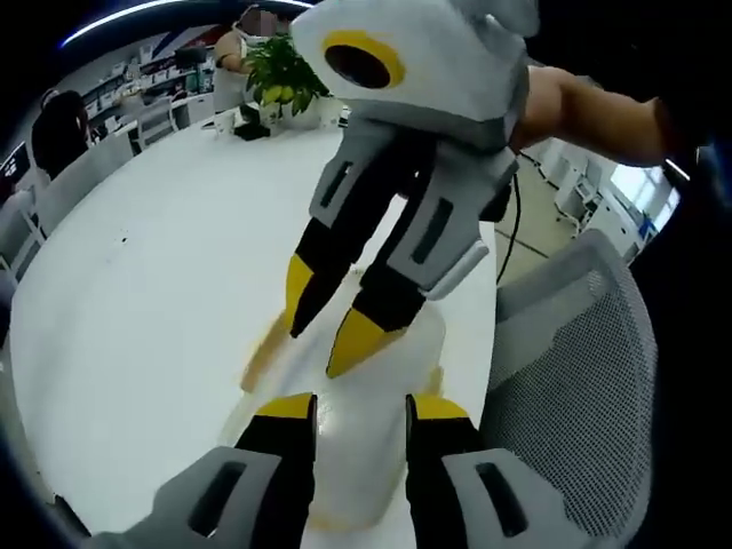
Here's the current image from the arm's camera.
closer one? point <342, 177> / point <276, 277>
Should be point <342, 177>.
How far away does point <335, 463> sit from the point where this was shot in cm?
About 15.7cm from the camera.
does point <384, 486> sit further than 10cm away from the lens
Yes.
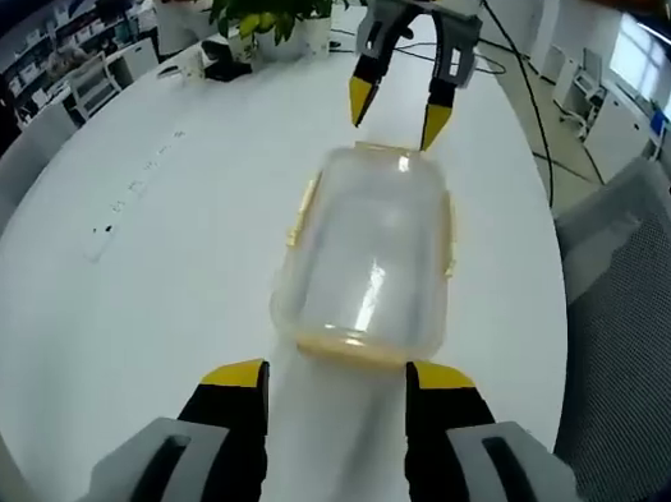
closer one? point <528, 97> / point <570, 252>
Should be point <570, 252>.
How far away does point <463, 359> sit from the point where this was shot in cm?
About 20.2cm from the camera.
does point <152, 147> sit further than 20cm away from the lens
Yes.
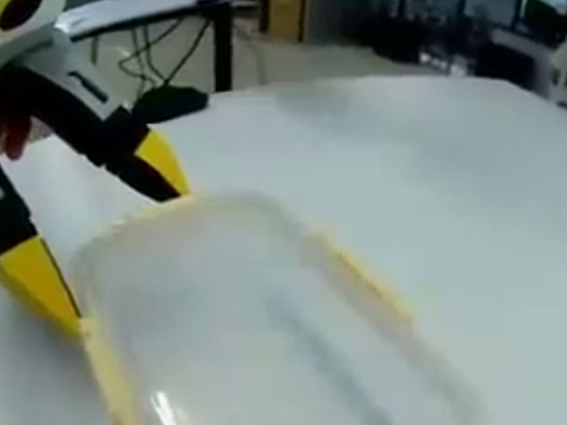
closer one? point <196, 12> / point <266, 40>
Should be point <196, 12>.
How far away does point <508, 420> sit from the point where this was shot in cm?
About 18.4cm from the camera.
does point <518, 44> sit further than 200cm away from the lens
Yes.
